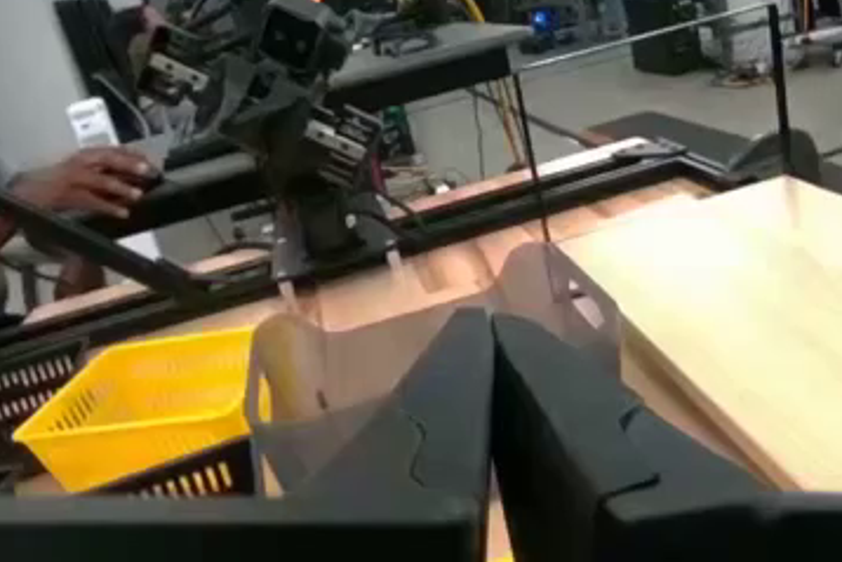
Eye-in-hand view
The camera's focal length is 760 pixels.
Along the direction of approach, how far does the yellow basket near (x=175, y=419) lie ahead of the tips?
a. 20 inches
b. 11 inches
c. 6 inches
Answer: b.
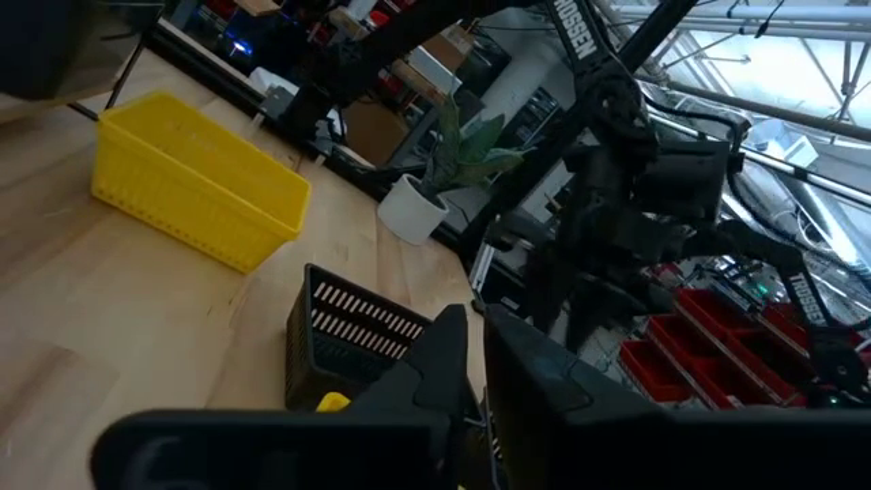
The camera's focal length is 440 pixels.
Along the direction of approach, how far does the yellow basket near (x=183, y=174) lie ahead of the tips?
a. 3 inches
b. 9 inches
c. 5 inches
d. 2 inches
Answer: b.
